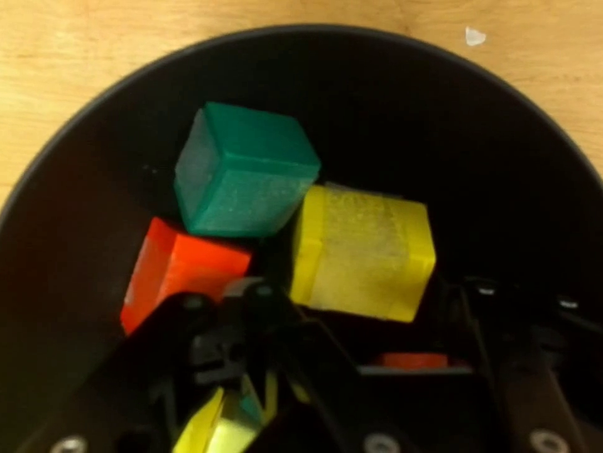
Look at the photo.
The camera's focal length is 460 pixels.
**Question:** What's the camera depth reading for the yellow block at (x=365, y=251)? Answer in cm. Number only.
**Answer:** 13.8

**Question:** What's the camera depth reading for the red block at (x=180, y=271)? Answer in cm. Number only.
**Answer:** 13.4

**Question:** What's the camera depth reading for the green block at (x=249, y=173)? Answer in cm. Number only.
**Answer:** 12.4

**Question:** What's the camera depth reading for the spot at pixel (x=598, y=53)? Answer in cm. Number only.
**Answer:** 17.9

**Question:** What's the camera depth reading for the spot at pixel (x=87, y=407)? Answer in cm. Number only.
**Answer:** 8.0

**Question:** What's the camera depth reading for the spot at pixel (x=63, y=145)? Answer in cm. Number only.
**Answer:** 10.7

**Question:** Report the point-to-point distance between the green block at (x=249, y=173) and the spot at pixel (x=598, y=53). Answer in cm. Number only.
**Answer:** 14.4

